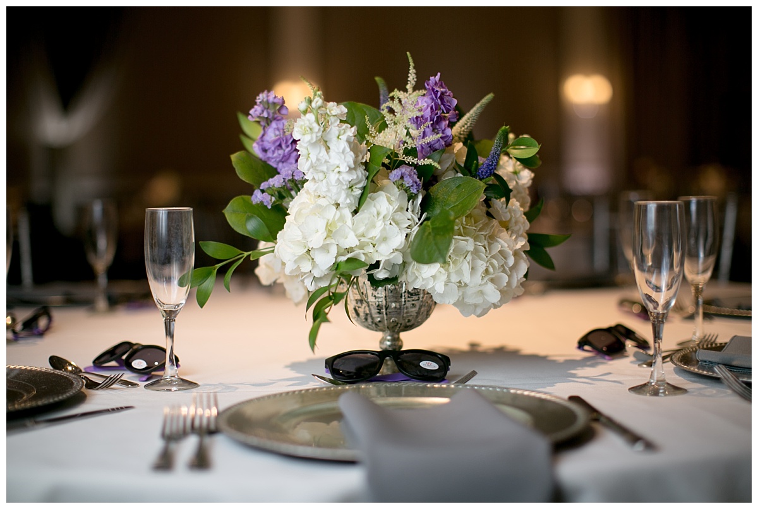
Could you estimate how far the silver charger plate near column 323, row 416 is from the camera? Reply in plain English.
Measured from the camera, the silver charger plate near column 323, row 416 is 1.14 m away.
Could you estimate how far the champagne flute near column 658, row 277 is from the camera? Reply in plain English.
Measured from the camera, the champagne flute near column 658, row 277 is 1.26 m away.
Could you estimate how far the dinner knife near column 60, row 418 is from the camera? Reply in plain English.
Measured from the camera, the dinner knife near column 60, row 418 is 1.15 m away.
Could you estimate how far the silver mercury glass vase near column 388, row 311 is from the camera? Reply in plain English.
Measured from the camera, the silver mercury glass vase near column 388, row 311 is 1.41 m away.
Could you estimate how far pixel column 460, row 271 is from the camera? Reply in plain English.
Measured from the camera, pixel column 460, row 271 is 1.31 m away.
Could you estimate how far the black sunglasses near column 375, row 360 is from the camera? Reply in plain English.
Measured from the camera, the black sunglasses near column 375, row 360 is 1.35 m away.
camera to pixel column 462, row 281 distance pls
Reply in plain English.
The distance between the lens and pixel column 462, row 281 is 1.32 m.
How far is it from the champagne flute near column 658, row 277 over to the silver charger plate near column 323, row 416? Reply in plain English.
The straight-line distance between the champagne flute near column 658, row 277 and the silver charger plate near column 323, row 416 is 0.40 m.
